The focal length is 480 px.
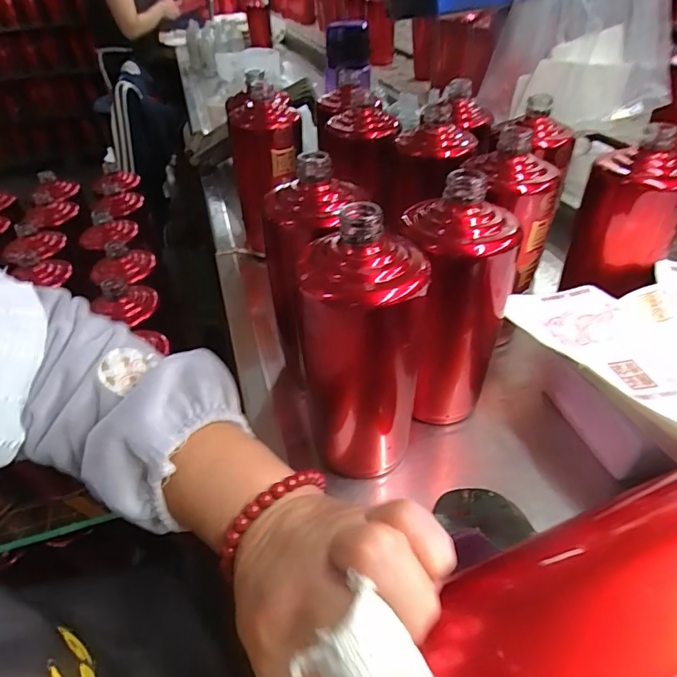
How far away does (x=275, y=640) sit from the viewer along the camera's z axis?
0.167 metres

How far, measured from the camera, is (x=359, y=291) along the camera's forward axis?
0.262 meters

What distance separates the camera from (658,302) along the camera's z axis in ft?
1.321

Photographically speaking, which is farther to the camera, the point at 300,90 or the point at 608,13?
the point at 300,90

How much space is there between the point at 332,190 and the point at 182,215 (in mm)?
987

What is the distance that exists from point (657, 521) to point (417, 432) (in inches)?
8.37

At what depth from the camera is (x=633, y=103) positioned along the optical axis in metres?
0.532

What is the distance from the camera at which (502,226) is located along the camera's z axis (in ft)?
1.023

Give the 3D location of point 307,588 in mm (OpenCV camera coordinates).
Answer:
(-11, 87, 166)

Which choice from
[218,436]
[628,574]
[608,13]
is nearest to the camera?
[628,574]

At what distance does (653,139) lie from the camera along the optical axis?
39.5 centimetres

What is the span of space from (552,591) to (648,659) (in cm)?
3.6

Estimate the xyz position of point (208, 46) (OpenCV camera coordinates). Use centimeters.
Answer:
(-43.1, -97.3, 158.9)

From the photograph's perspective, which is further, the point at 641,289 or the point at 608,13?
the point at 608,13

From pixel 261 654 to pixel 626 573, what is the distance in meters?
0.144

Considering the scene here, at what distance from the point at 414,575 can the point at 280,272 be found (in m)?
0.285

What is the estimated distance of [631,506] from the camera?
0.672 feet

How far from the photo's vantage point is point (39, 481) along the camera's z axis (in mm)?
494

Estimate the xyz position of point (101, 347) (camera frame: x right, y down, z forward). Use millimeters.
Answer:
(-142, 6, 287)

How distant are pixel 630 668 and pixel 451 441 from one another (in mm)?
233

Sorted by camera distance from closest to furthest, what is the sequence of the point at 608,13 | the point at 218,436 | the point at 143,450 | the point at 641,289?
the point at 143,450
the point at 218,436
the point at 641,289
the point at 608,13

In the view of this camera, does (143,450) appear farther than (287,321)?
No

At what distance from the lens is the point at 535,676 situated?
175 millimetres
